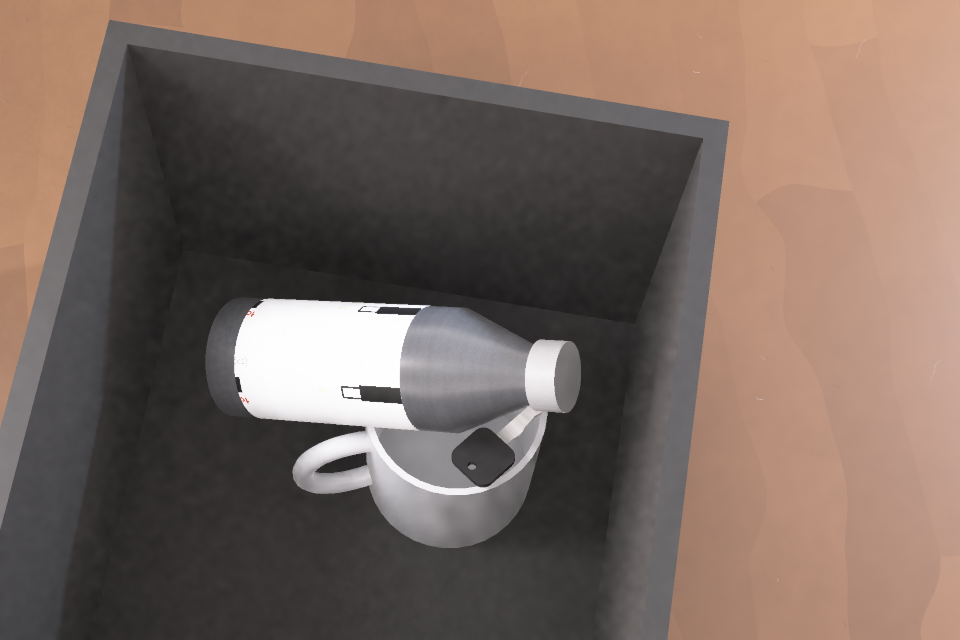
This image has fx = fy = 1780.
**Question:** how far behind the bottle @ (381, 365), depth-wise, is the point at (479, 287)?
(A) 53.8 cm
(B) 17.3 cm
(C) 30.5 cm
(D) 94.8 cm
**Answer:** (B)

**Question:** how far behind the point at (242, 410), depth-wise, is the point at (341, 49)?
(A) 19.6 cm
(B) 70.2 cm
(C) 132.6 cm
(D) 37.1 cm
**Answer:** (A)

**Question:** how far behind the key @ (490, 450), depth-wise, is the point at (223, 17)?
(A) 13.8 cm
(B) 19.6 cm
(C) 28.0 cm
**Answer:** (B)

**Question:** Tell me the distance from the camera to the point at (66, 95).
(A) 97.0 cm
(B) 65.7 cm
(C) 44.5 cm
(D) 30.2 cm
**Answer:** (A)

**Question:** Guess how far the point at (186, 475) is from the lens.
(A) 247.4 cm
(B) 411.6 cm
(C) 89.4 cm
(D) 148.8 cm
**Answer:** (C)

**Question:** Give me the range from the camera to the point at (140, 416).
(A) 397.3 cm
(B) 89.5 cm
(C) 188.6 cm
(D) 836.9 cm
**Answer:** (B)

